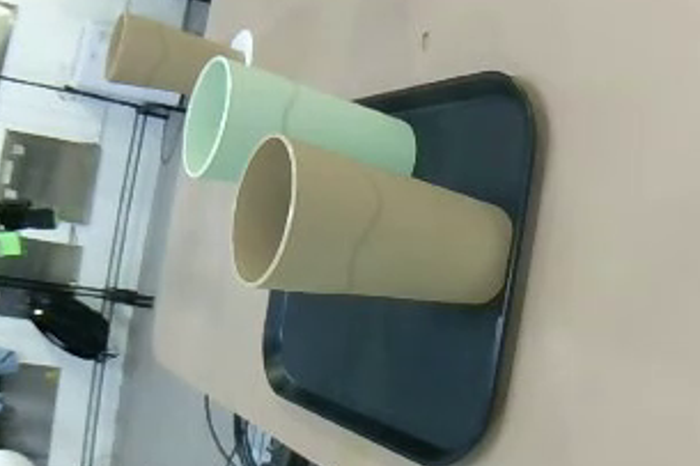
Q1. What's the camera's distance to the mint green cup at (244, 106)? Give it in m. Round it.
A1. 0.53

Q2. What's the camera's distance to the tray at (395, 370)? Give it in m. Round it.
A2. 0.61

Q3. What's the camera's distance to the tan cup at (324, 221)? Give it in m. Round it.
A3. 0.43

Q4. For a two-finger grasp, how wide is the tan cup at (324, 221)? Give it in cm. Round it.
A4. 7

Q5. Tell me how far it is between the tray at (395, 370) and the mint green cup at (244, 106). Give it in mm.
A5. 218

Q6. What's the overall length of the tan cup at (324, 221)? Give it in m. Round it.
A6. 0.16

